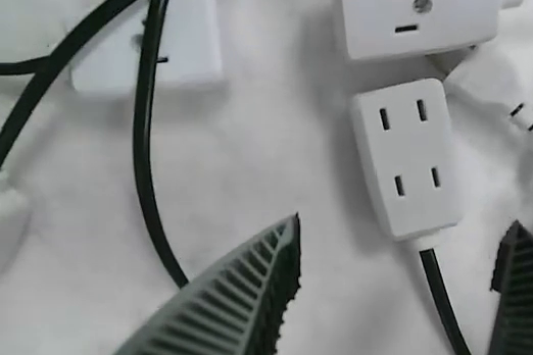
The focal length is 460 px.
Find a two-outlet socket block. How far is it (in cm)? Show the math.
Position in the image: (403, 154)
Edge pixels: (393, 86), (426, 234)
Size in pixels = √((426 - 393)² + (234 - 86)²) = 152 px
Real size ≈ 4.5 cm
Distance = focal length · real size / size in pixels = 460 · 4.5 / 152 = 13.6 cm
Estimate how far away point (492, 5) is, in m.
0.12
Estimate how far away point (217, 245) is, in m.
0.15
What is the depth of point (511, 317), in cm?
9.2
